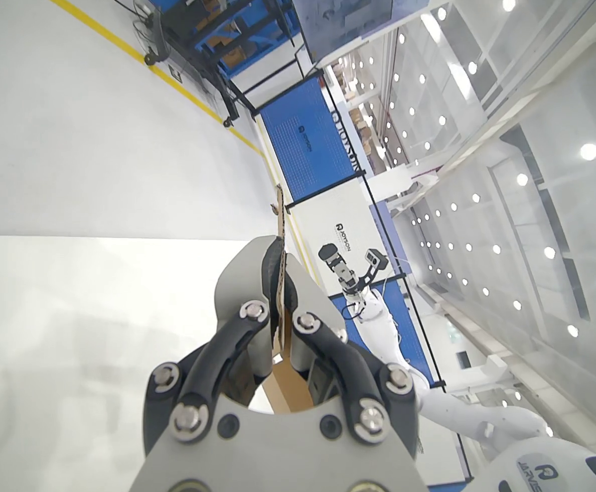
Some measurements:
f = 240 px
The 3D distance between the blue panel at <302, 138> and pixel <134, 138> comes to 2.67 meters.
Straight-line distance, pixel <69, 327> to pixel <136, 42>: 2.19 meters.
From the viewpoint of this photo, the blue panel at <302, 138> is 3.54 meters away.
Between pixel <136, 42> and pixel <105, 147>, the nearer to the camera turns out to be pixel <105, 147>.
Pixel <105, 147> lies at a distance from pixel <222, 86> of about 1.71 meters.
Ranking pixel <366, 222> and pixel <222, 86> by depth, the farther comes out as pixel <366, 222>.
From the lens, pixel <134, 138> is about 1.23 meters away.
